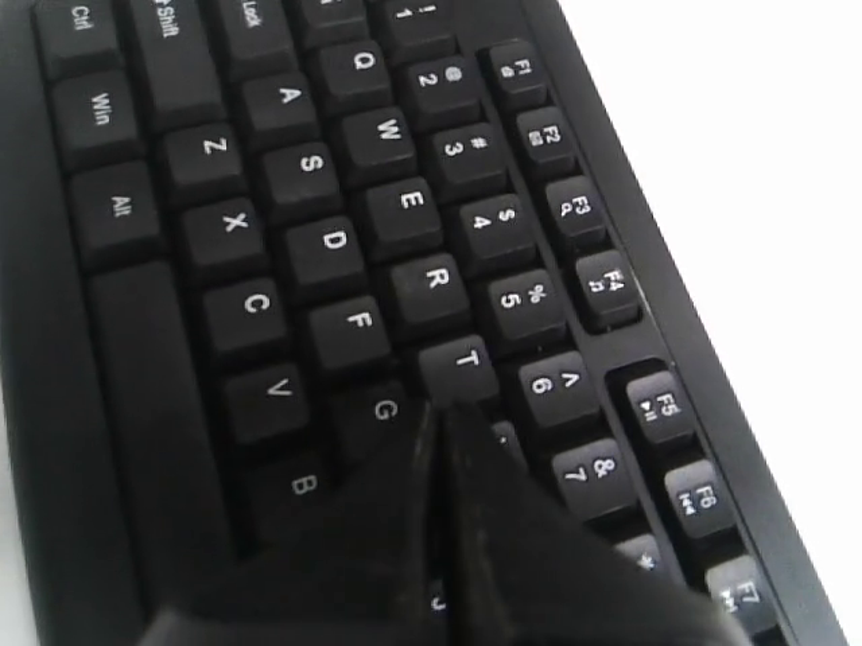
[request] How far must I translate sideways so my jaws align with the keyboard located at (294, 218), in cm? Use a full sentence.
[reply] Centering the tool tip on the keyboard located at (294, 218) calls for a sideways translation of 3.0 cm to the left.
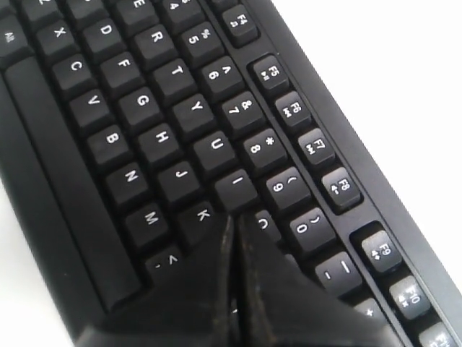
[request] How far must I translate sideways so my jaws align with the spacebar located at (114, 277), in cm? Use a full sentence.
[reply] Centering the tool tip on the spacebar located at (114, 277) calls for a sideways translation of 4.7 cm to the left.
